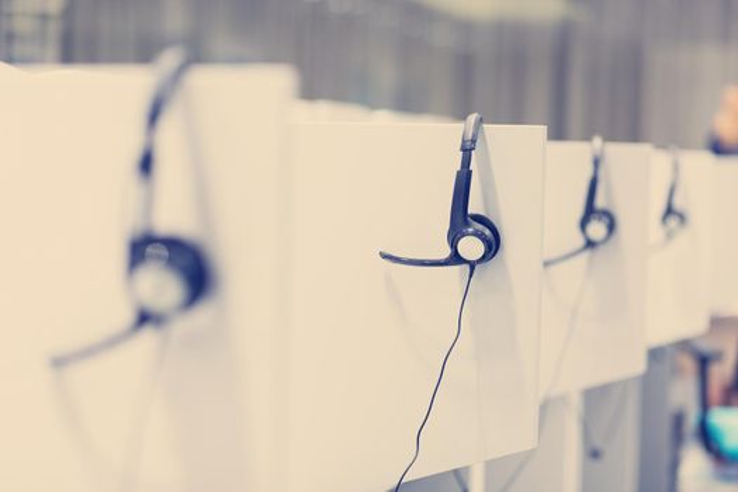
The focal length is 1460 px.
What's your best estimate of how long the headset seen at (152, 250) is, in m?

0.23 meters

